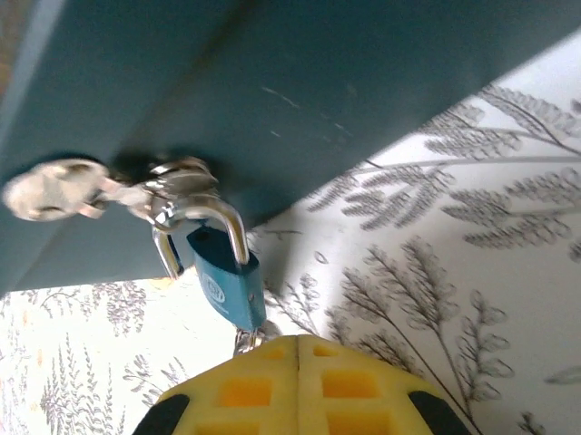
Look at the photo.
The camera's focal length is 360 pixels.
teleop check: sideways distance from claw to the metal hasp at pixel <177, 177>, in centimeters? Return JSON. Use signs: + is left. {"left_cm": 2.5}
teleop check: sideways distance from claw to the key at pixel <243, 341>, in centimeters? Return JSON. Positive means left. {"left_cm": 1.8}
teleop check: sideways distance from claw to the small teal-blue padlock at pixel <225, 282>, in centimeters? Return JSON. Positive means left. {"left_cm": 1.8}
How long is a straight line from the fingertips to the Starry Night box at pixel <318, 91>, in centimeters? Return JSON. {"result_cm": 6.5}
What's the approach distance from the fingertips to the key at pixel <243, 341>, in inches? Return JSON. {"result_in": 0.9}
